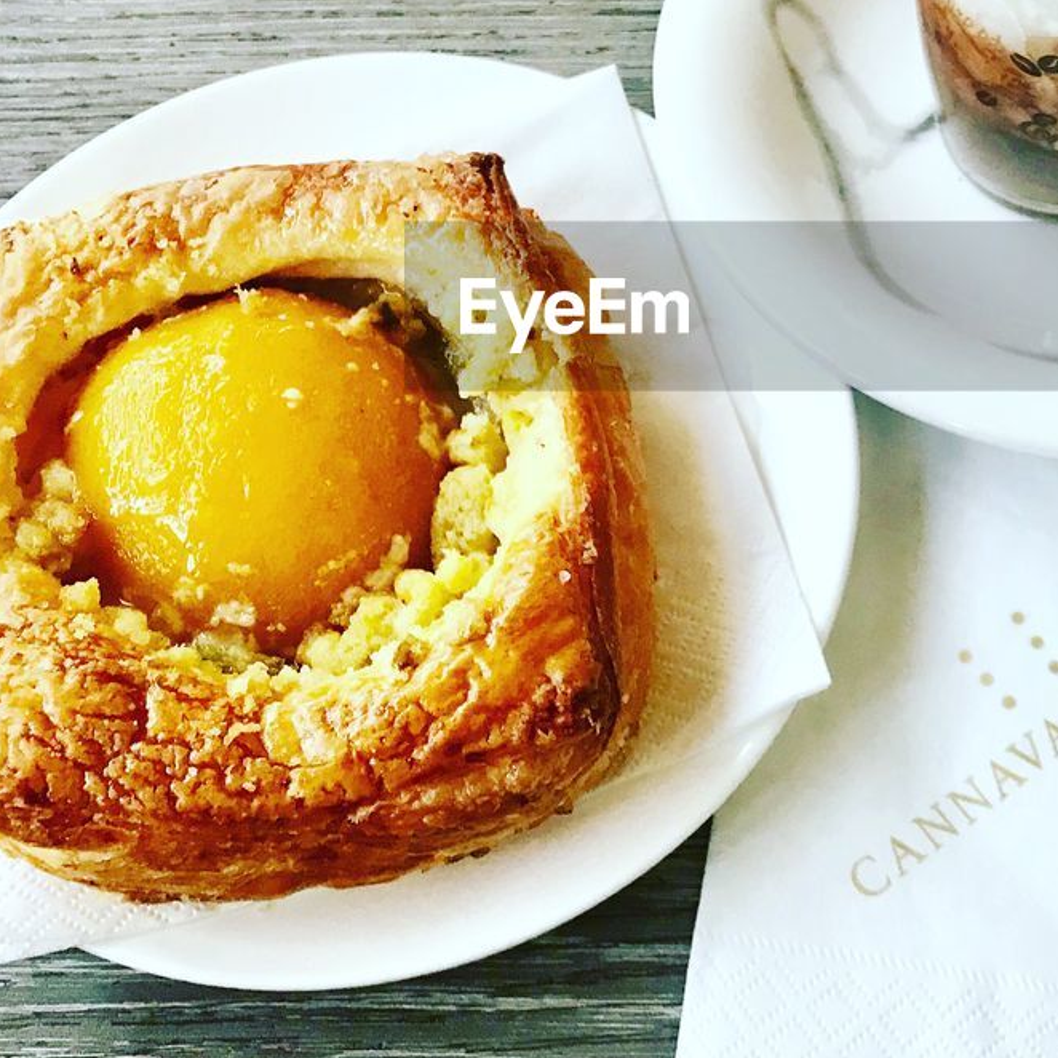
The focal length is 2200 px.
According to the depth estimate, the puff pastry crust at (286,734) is 13.0 in from the camera.
